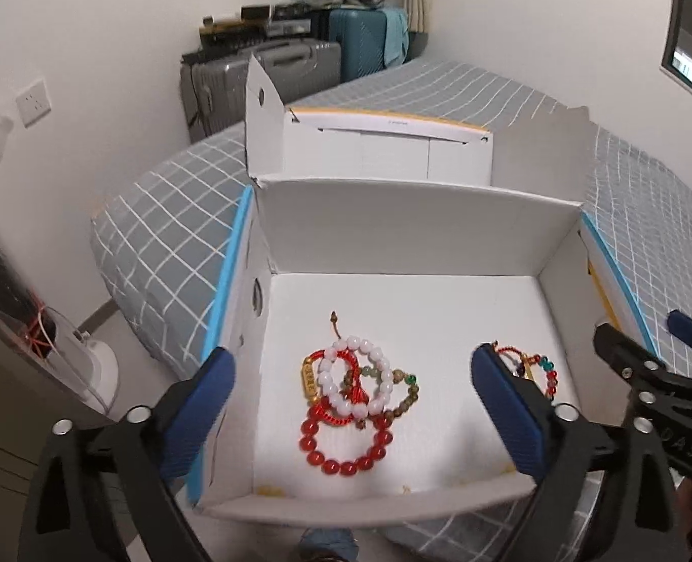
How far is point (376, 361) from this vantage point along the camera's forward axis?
0.866 feet

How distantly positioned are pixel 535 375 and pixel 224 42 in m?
0.96

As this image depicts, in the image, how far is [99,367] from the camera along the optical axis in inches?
28.15

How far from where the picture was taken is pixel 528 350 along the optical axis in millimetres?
286

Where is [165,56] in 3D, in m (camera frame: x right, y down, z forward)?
(-0.509, -0.616, 0.587)

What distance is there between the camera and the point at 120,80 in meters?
0.53

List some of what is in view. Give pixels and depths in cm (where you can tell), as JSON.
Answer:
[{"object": "pale bead bracelet", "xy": [354, 376]}, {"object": "white box", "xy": [405, 240], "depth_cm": 29.5}]

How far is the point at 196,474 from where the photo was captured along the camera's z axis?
115mm

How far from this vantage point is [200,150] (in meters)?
0.47

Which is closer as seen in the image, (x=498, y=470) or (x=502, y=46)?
(x=498, y=470)

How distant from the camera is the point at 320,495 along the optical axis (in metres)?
0.20

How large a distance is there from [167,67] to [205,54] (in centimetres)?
14.9

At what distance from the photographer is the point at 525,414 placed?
0.07m

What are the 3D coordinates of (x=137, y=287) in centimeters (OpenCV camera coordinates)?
(-26.0, 1.1, 32.6)

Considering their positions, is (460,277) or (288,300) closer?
(288,300)

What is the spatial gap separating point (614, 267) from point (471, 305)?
6.37 inches

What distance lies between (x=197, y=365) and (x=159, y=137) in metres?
0.80

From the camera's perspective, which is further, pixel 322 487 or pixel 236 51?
pixel 236 51
